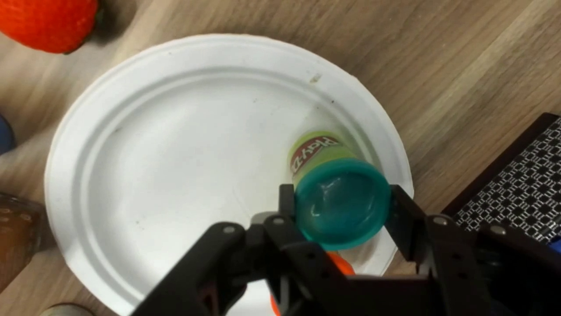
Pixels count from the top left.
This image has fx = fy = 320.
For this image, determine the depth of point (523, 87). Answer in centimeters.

19.8 cm, roughly.

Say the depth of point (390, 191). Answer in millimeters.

Close to 155 mm.

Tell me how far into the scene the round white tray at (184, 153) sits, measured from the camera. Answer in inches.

Around 7.7 in.

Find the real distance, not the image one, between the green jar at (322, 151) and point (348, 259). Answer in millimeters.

Around 98 mm, point to point.

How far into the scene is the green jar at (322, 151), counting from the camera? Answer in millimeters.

Somewhere near 167 mm.

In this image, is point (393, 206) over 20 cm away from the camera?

no

